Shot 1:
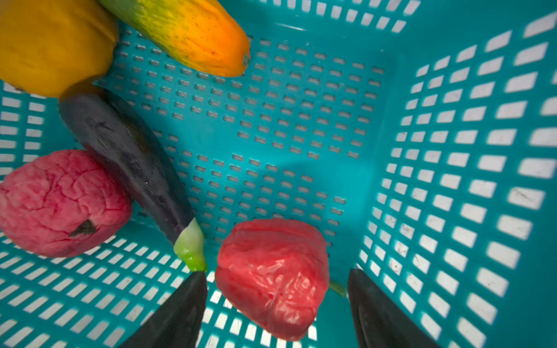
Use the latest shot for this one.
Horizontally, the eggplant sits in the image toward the left.
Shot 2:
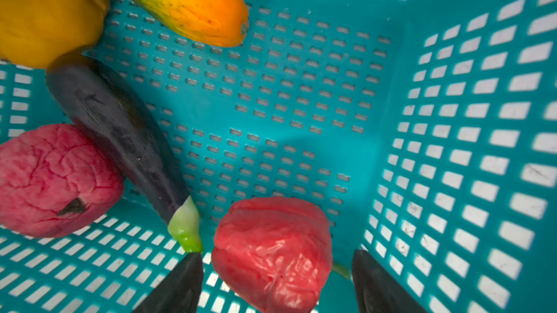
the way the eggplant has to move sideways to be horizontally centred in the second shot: right.
